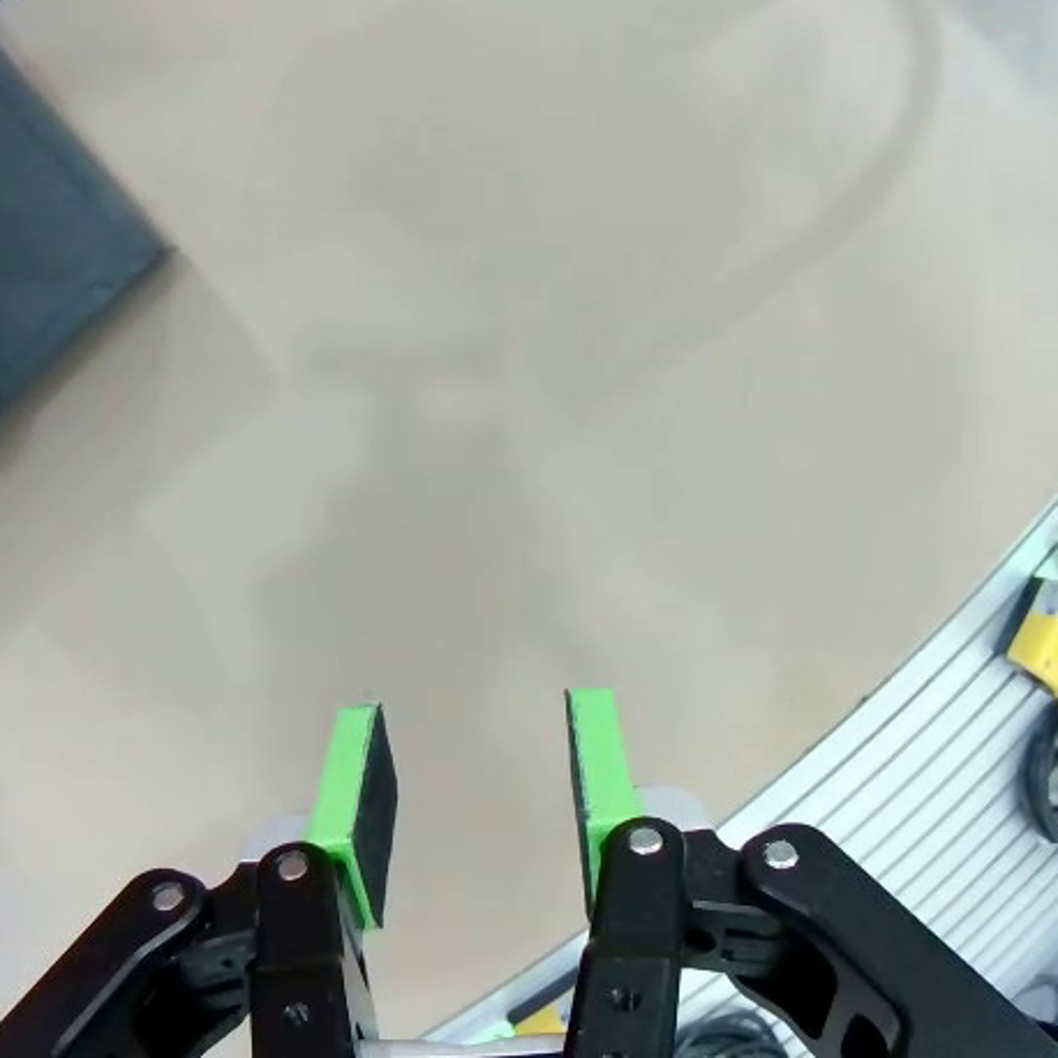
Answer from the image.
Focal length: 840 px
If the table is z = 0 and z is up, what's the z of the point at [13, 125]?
approx. 7.7 cm
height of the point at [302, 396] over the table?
approx. 0.0 cm
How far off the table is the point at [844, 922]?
approx. 31.7 cm
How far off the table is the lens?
approx. 39.1 cm
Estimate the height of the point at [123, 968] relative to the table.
approx. 30.8 cm
